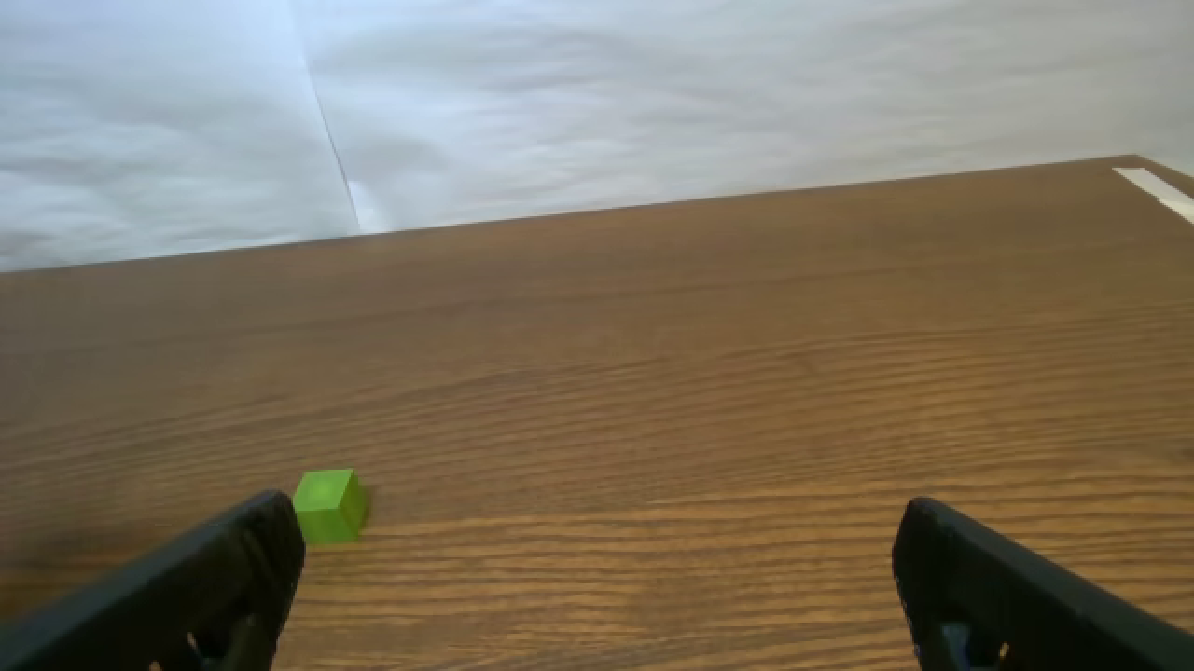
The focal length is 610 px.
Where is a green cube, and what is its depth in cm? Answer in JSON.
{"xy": [329, 496], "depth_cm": 29.9}
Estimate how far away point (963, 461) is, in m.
0.314
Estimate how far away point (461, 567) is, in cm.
29.0
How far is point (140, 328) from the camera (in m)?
0.508
